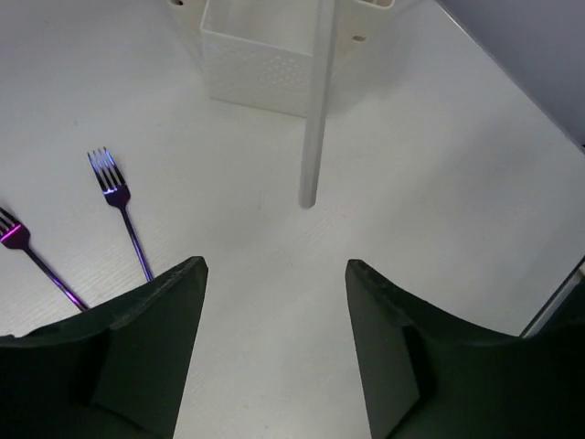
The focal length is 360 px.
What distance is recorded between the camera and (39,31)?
389 mm

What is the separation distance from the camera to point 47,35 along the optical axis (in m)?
0.389

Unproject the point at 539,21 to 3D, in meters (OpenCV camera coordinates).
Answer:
(0.330, -0.268, 0.465)

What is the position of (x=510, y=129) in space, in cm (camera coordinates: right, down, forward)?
(28.7, -12.4, 45.8)

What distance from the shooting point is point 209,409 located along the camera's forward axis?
1.057 ft

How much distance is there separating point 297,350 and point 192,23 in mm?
334

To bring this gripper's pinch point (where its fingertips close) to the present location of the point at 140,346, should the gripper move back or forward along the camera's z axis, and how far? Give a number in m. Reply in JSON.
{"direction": "back", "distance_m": 0.063}

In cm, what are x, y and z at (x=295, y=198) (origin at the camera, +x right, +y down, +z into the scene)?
(0.7, -2.8, 38.7)

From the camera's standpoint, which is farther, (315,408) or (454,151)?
(454,151)

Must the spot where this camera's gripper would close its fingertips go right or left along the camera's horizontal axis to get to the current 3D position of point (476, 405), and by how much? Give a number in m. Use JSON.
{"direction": "right", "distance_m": 0.034}

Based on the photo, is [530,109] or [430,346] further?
[530,109]

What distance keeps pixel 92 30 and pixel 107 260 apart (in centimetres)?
26.5

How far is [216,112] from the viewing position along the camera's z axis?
398mm

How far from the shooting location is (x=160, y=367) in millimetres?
100

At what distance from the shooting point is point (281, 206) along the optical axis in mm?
382

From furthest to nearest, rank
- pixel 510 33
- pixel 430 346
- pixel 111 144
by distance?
pixel 510 33 > pixel 111 144 > pixel 430 346

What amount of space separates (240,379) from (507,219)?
0.354 meters

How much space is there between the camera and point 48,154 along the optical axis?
357mm

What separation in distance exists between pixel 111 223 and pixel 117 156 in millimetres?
72

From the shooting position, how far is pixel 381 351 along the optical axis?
3.79 inches

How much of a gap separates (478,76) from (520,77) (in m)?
0.100

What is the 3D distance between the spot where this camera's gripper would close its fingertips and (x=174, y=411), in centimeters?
6.4

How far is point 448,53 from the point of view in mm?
474

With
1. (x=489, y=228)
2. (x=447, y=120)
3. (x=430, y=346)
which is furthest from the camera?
(x=447, y=120)

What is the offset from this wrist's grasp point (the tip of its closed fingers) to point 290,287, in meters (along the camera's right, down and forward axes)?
(0.007, 0.046, 0.213)

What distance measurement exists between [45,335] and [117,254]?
0.298 meters

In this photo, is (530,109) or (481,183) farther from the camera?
(530,109)
